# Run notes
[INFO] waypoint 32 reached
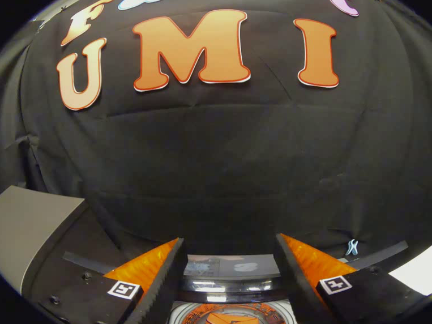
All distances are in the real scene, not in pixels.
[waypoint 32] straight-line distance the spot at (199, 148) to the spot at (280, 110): 316 mm
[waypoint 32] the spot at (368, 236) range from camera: 821 mm
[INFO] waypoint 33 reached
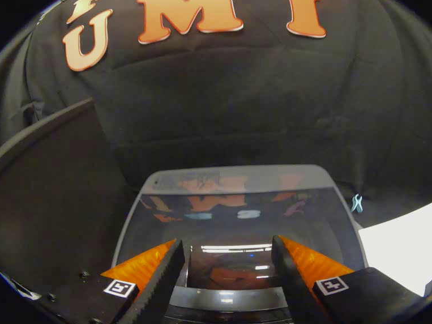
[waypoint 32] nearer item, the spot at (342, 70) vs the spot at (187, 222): the spot at (342, 70)
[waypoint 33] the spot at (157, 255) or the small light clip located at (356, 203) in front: the spot at (157, 255)
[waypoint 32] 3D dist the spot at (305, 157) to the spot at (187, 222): 581 mm
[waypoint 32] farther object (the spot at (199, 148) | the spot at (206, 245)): the spot at (206, 245)
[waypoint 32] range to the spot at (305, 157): 624 mm
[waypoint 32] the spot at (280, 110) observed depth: 562 mm
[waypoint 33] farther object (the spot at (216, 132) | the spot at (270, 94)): the spot at (216, 132)
